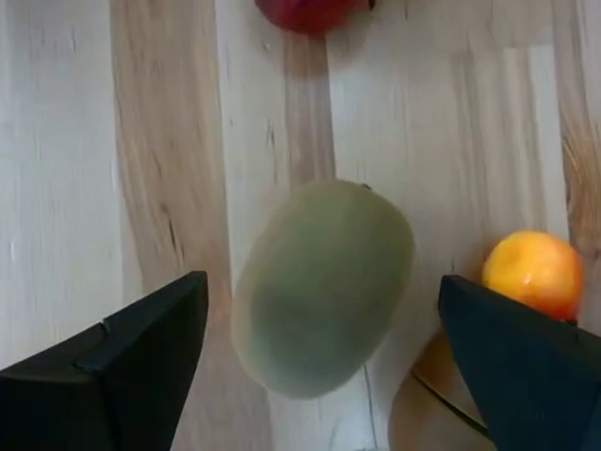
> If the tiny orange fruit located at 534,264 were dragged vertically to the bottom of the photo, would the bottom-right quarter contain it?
yes
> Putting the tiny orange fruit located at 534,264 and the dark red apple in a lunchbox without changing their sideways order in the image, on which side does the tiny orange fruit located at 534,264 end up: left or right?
right
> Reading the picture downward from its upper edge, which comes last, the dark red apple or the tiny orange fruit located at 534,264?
the tiny orange fruit
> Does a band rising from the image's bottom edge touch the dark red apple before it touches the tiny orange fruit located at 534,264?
no
